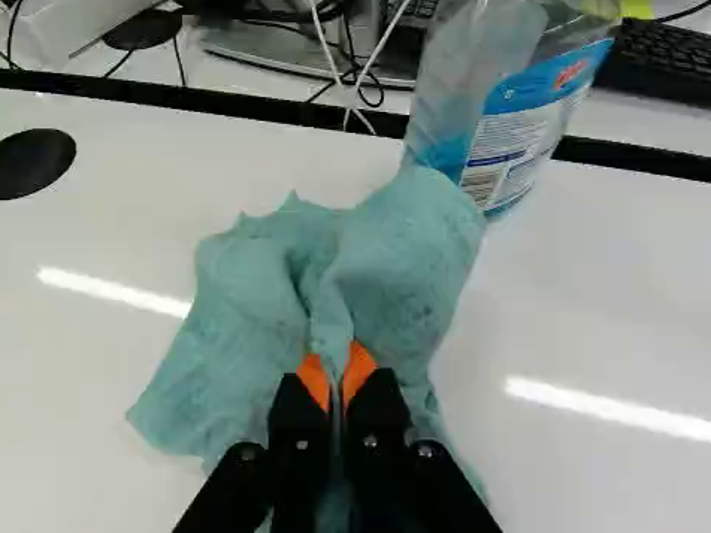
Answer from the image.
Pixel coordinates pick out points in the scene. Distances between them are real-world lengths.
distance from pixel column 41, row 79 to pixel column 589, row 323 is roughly 539 millimeters
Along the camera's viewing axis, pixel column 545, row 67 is 180 millimeters out.
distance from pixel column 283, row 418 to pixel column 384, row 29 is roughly 364 millimeters
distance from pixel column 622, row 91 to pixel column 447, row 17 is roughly 278 millimeters
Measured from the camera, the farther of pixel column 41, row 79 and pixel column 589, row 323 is pixel column 41, row 79.
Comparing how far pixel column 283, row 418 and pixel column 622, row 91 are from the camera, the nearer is pixel column 283, row 418.
